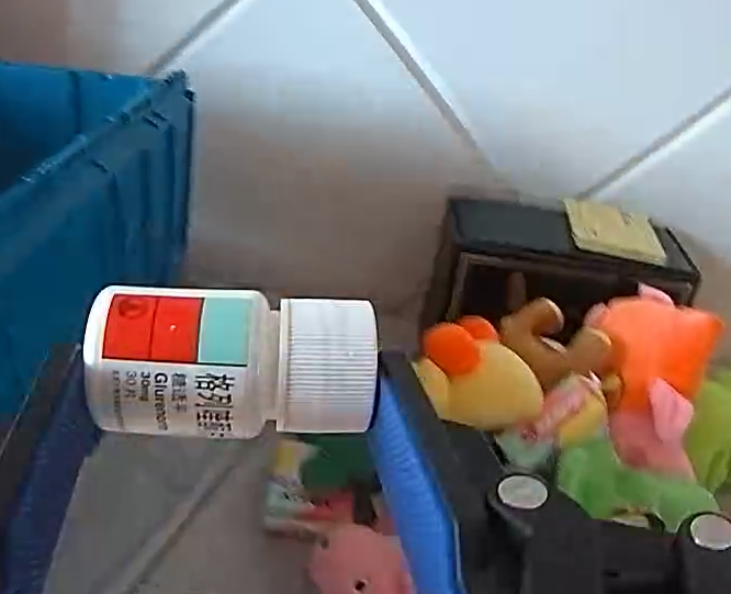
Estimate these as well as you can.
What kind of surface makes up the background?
It is a pale, tiled surface with straight lines between the tiles.
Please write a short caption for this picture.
A gripper holds up a medicine bottle near a heap of bright plush toys.
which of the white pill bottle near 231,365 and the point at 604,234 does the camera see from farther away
The point at 604,234
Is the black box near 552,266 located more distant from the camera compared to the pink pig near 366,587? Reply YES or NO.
YES
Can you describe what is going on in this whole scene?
A white pill bottle with a red and teal label is held sideways between the blue-padded jaws of a gripper. Behind it on the right, colourful soft toys are piled in front of a black box with a yellow piece on top. Part of a blue plastic bin shows on the left.
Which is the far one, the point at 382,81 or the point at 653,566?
The point at 382,81
